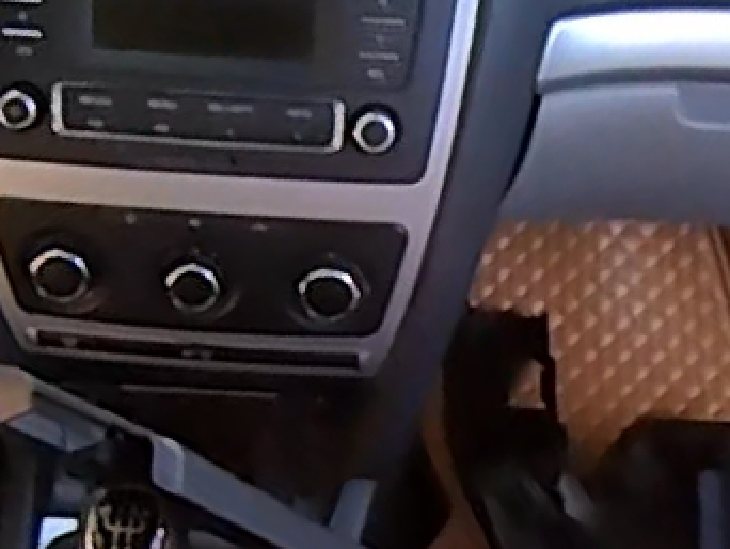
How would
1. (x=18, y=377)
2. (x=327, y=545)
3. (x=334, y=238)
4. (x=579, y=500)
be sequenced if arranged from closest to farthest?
(x=18, y=377) < (x=327, y=545) < (x=334, y=238) < (x=579, y=500)

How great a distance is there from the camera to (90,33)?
61.6 cm

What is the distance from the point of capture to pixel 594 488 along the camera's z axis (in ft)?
3.767

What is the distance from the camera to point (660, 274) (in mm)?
1239

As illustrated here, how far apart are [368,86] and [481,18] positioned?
0.067 metres

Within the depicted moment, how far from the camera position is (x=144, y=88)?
0.621 metres

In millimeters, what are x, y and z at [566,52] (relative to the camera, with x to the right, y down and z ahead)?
(106, -117, 650)

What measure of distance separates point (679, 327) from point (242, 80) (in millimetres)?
729

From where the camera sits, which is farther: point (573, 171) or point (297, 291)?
point (573, 171)

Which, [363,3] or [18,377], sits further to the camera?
[363,3]

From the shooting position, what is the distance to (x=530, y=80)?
64.9 centimetres

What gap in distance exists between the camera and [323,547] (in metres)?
0.588

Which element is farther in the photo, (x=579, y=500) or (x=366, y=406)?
(x=579, y=500)

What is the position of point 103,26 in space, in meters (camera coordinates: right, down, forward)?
(-0.132, -0.125, 0.615)

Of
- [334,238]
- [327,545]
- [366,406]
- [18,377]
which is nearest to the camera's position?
[18,377]

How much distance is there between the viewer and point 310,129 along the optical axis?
0.626 meters

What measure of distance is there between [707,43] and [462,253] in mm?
173

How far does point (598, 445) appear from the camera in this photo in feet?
3.950

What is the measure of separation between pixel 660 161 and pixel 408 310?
0.598 feet

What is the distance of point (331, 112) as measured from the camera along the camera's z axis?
62.5 cm

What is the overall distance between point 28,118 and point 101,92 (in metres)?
0.040

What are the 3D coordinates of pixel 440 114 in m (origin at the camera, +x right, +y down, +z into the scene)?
(0.039, -0.082, 0.633)
